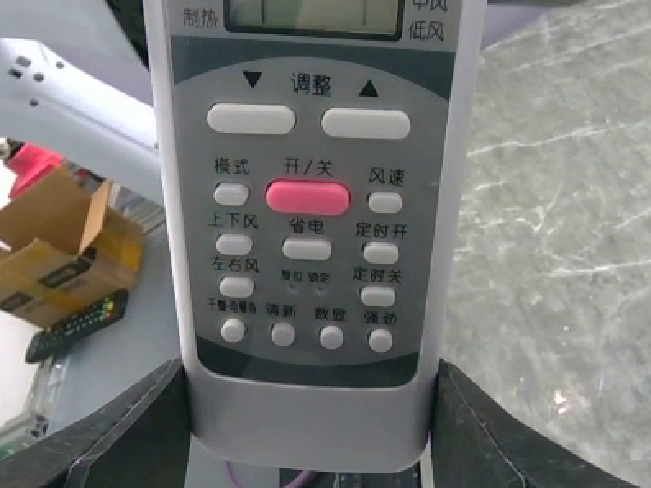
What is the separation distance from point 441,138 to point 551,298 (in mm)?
363

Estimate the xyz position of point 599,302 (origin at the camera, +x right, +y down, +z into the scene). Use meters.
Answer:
(0.178, 0.038, 0.414)

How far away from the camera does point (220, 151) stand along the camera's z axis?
111 millimetres

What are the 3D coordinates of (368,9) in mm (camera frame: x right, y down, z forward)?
(7, -36, 101)

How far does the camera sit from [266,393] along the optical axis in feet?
0.426

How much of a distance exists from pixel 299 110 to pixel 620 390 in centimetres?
33.6

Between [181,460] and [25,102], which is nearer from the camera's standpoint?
[181,460]

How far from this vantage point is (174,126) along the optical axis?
0.363 feet

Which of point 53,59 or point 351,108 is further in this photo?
point 53,59

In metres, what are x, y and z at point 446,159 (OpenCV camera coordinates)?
(0.020, -0.014, 0.108)

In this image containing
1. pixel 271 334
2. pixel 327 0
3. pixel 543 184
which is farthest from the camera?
pixel 543 184

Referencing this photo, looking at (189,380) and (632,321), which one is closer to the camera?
(189,380)

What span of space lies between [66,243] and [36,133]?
486 mm

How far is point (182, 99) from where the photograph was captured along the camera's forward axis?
108 mm

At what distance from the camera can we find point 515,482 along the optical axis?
7.6 centimetres

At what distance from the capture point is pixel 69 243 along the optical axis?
0.899 m

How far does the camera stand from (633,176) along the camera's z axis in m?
0.458

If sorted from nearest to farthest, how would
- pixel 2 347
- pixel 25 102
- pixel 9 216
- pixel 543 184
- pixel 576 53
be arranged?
pixel 25 102
pixel 543 184
pixel 576 53
pixel 9 216
pixel 2 347

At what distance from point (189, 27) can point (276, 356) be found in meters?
0.061

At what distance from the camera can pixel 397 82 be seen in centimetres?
10.4

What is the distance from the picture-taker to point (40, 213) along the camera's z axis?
34.78 inches

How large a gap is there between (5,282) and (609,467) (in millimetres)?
749
